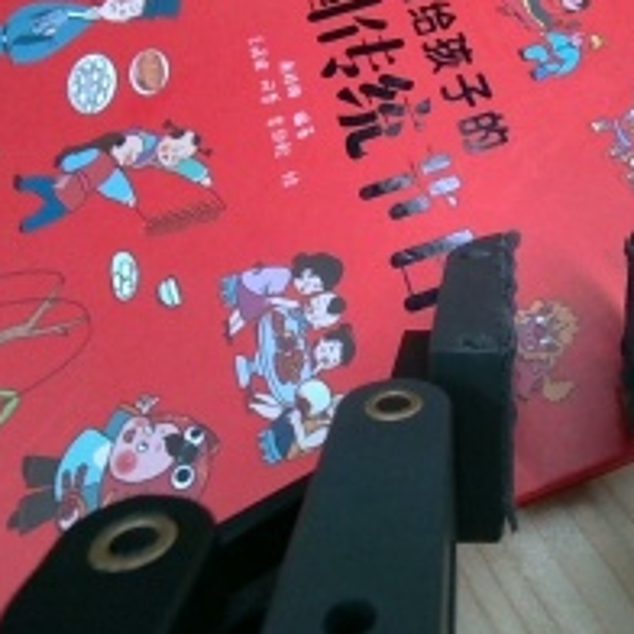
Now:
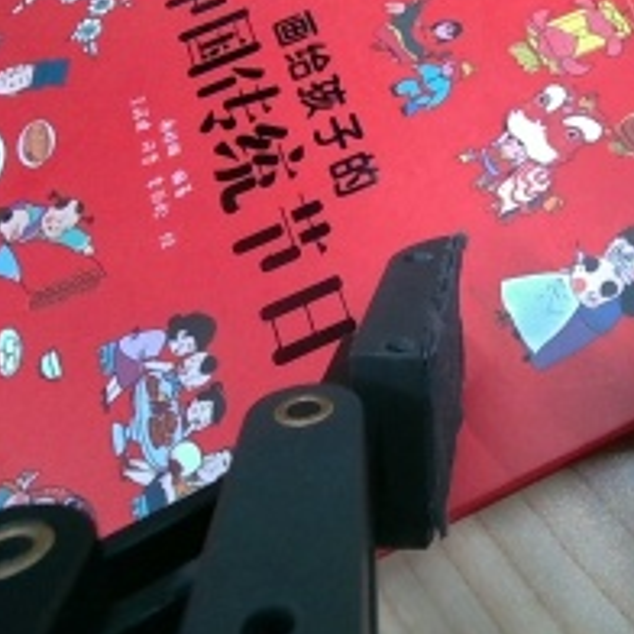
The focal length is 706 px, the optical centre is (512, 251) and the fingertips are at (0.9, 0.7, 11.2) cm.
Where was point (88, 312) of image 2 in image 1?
[208, 242]
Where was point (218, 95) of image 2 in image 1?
[339, 42]
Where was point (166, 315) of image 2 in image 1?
[290, 253]
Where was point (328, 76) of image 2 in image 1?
[453, 34]
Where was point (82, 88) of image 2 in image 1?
[196, 23]
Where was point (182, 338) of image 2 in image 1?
[308, 277]
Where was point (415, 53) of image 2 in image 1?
[543, 21]
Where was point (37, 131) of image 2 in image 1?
[149, 59]
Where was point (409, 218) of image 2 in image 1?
[541, 180]
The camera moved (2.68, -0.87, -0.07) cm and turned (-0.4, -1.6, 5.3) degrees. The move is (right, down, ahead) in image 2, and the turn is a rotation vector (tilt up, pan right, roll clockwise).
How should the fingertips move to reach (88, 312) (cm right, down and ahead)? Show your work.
Same point in image 1: (208, 242)
Lens distortion: small
Corrected for the turn = (208, 242) rotated by (0.4, 1.6, -5.3) degrees = (231, 264)
Parallax in x = 231 - 88 = 143 px
Pixels from centre = 231 - 512 = -281 px
Depth = (focal length * move right - pixels from centre * move ahead) / parallax = (706 * 2.68 - (-281) * (-0.07)) / 143 = (1892.08 - 19.67) / 143 = 1872.41 / 143 = 13.1 cm
Right of the camera = (x - centre x) * depth / focal length = (88 - 512) * 13.1 / 706 = -7.9 cm
Down from the camera = (y - centre y) * depth / focal length = (312 - 251) * 13.1 / 706 = 1.1 cm
From the fingertips = (right, down, depth) - fingertips = (-7.9, 1.1, 13.1) - (0.9, 0.7, 11.2) = (-8.8, 0.4, 1.9) cm
If I closed now, would that point be between the fingertips? no
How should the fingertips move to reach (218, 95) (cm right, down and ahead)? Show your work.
Same point in image 1: (339, 42)
Lens distortion: small
Corrected for the turn = (339, 42) rotated by (0.4, 1.6, -5.3) degrees = (341, 54)
Parallax in x = 341 - 218 = 123 px
Pixels from centre = 341 - 512 = -171 px
Depth = (focal length * move right - pixels from centre * move ahead) / parallax = (706 * 2.68 - (-171) * (-0.07)) / 123 = (1892.08 - 11.97) / 123 = 1880.11 / 123 = 15.3 cm
Right of the camera = (x - centre x) * depth / focal length = (218 - 512) * 15.3 / 706 = -6.4 cm
Down from the camera = (y - centre y) * depth / focal length = (95 - 251) * 15.3 / 706 = -3.4 cm
From the fingertips = (right, down, depth) - fingertips = (-6.4, -3.4, 15.3) - (0.9, 0.7, 11.2) = (-7.3, -4.1, 4.1) cm
If I closed now, would that point be between the fingertips? no
